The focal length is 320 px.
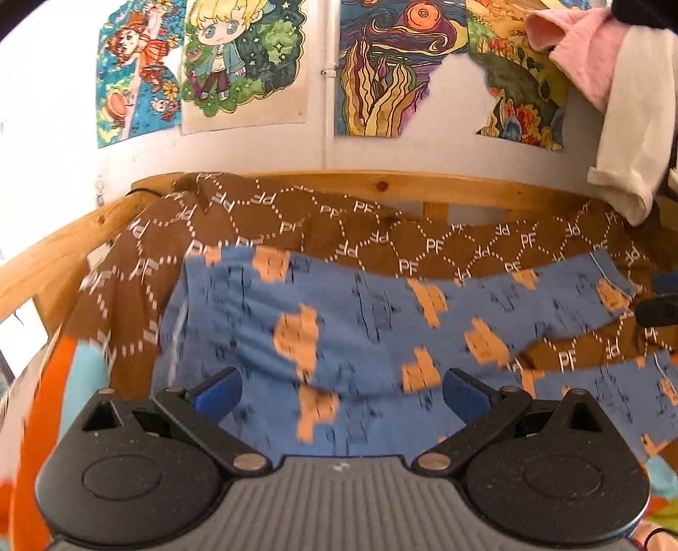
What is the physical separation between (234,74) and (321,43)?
17.4 cm

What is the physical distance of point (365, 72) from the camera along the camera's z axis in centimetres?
48.5

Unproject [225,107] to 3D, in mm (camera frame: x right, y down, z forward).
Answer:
(-226, -354, 506)

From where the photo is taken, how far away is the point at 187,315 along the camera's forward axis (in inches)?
10.69

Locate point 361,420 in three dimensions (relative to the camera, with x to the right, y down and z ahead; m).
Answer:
(0.018, 0.126, 0.291)

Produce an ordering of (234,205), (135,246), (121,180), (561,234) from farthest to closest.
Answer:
(121,180), (561,234), (234,205), (135,246)

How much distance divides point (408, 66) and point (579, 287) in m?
0.492

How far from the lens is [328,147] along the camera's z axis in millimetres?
557

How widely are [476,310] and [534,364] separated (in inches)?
4.22

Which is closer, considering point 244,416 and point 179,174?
point 244,416

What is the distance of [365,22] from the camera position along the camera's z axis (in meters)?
0.431

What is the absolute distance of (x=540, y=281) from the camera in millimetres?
428

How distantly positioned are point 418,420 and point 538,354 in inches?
7.21

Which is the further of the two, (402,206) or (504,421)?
(402,206)

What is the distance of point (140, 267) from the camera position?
27.8cm

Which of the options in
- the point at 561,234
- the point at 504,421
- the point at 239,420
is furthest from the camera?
the point at 561,234

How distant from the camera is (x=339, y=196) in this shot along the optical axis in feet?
1.643

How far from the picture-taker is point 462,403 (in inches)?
4.45

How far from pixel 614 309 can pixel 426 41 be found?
57.3 cm

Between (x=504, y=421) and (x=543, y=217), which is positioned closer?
(x=504, y=421)

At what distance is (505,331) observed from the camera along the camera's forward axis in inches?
13.74

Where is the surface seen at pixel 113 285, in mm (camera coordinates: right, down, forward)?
(-218, -5, 244)

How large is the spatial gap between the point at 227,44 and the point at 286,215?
1.291ft
